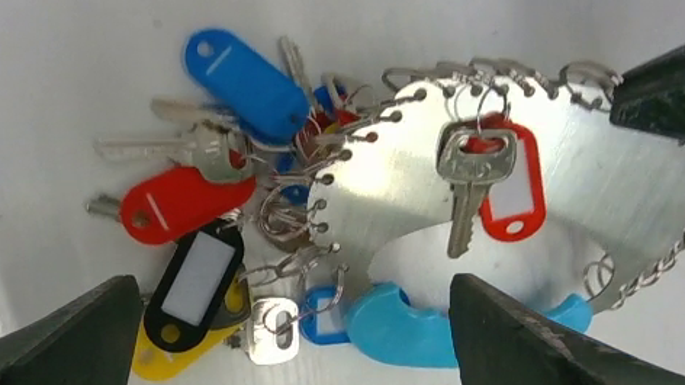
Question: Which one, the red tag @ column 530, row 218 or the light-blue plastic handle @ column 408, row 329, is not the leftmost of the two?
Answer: the red tag

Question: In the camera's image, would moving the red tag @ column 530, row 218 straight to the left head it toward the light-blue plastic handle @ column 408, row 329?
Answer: yes

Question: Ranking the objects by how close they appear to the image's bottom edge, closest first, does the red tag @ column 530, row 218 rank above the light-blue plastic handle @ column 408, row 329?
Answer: no

